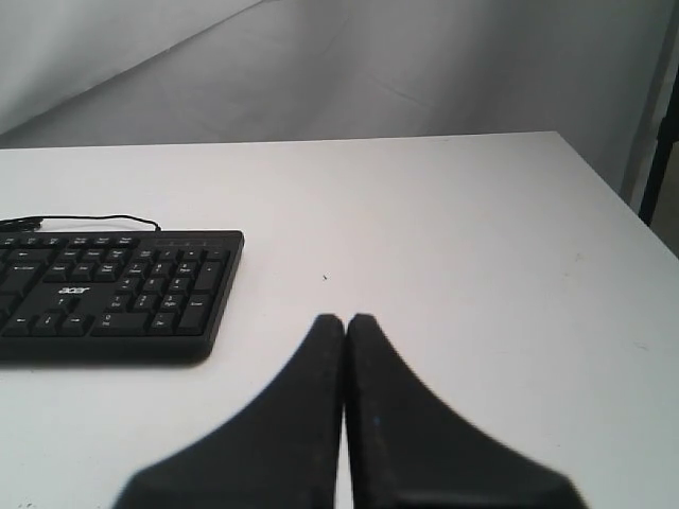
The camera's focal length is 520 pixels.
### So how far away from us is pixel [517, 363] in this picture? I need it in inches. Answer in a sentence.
The depth of pixel [517, 363] is 13.8 inches.

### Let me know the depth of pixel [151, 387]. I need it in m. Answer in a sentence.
Pixel [151, 387] lies at roughly 0.340 meters from the camera.

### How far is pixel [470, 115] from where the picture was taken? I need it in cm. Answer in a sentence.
From the lens, pixel [470, 115] is about 91.1 centimeters away.

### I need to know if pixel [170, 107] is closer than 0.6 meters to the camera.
No

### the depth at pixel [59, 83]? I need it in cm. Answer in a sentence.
The distance from the camera to pixel [59, 83] is 84.7 centimeters.

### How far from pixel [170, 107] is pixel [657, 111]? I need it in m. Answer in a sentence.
From pixel [657, 111] to pixel [170, 107] it is 0.830 meters.

